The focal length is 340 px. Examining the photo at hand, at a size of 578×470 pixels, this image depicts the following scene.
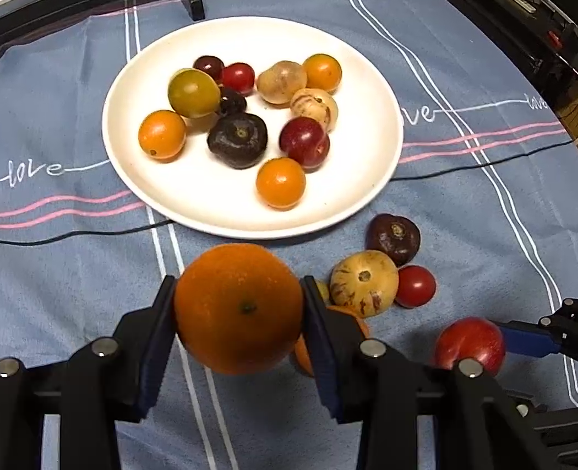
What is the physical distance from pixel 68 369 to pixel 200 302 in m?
0.04

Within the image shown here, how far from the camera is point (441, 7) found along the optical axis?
0.42 meters

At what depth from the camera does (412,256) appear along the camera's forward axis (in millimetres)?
237

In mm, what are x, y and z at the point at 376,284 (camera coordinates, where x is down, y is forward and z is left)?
(31, 206, -55)

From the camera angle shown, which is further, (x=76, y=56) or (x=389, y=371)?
(x=76, y=56)

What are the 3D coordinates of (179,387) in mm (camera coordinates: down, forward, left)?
(99, 193, 66)

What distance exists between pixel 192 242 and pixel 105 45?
0.28 m

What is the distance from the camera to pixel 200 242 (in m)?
0.24

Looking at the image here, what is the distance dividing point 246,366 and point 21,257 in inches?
8.56

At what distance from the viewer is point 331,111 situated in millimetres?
261

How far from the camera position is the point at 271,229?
0.22 meters

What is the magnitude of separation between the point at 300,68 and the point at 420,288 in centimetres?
19.9

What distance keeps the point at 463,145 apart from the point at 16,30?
1.878ft

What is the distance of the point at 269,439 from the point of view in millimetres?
186

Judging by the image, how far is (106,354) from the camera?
72 mm

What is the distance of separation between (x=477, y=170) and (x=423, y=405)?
28.5 cm

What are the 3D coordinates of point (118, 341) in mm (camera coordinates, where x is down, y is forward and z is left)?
(29, 77, 43)

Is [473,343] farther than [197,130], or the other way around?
[197,130]

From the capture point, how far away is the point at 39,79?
0.28 meters

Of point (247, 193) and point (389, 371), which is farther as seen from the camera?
point (247, 193)

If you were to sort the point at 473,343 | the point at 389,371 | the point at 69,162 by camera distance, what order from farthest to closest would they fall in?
the point at 69,162 → the point at 473,343 → the point at 389,371

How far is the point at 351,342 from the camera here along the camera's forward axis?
89mm

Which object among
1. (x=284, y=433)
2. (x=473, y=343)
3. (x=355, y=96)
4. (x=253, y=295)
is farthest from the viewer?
(x=355, y=96)
